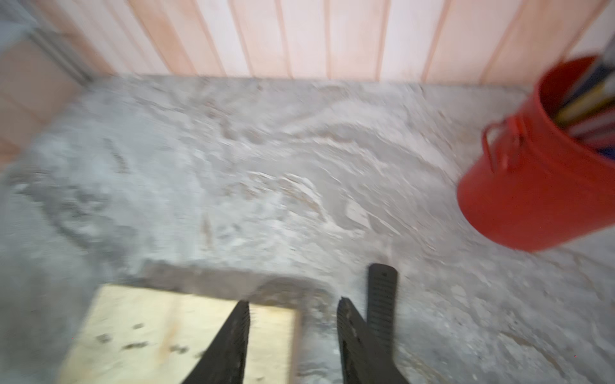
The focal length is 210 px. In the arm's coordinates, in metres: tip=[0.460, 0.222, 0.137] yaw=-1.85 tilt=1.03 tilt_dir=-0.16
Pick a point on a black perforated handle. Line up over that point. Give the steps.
Black perforated handle: at (383, 274)
Going straight down, the gripper lands at: (323, 322)
Error right in the picture ≈ 0.058 m
Error up in the picture ≈ 0.036 m
Picture right, in the arm's axes = (cos(yaw), sin(yaw)) = (cos(-1.85), sin(-1.85)) = (-0.276, -0.961)
Picture up, in the arm's axes = (-sin(yaw), cos(yaw)) = (0.961, -0.276)
Move = error right · picture right + error up · picture up = 0.058 · (-0.276, -0.961) + 0.036 · (0.961, -0.276) = (0.019, -0.066) m
Goal = tip + move = (0.460, 0.222) + (0.019, -0.066) = (0.479, 0.156) m
Length of the move = √(0.019² + (-0.066)²) = 0.069 m
Lined up to begin with (within 0.02 m)? 0.069 ≥ 0.02, so no
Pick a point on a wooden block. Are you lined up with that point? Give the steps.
Wooden block: at (161, 319)
Going straight down, the gripper lands at: (323, 322)
Error right in the picture ≈ -0.146 m
Error up in the picture ≈ 0.002 m
Picture right, in the arm's axes = (cos(yaw), sin(yaw)) = (cos(-1.85), sin(-1.85)) = (-0.276, -0.961)
Picture up, in the arm's axes = (-sin(yaw), cos(yaw)) = (0.961, -0.276)
Move = error right · picture right + error up · picture up = -0.146 · (-0.276, -0.961) + 0.002 · (0.961, -0.276) = (0.042, 0.140) m
Goal = tip + move = (0.460, 0.222) + (0.042, 0.140) = (0.502, 0.362) m
Length of the move = √(0.042² + 0.140²) = 0.146 m
Lined up (within 0.02 m)? 0.146 ≥ 0.02, so no
